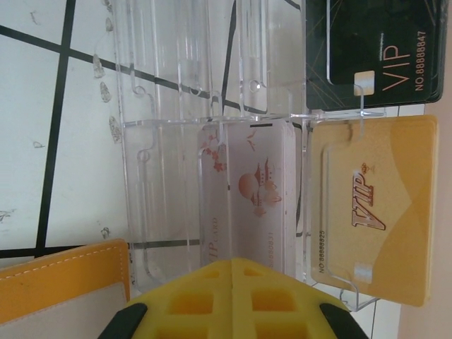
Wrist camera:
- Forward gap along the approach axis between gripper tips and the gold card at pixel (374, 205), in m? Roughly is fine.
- 0.04 meters or so.
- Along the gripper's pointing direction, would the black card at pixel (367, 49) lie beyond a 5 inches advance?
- no
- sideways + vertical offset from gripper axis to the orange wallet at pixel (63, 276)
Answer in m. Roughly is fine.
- The gripper should go 0.08 meters left and 0.03 meters down.
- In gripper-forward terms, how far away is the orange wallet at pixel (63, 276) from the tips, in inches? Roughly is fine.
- The orange wallet at pixel (63, 276): 1 inch.
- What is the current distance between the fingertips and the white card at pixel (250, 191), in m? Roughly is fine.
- It's 0.05 meters.
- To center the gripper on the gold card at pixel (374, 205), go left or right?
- Right, I think.
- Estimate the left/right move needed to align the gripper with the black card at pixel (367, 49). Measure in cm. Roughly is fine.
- Estimate: 6 centimeters right.
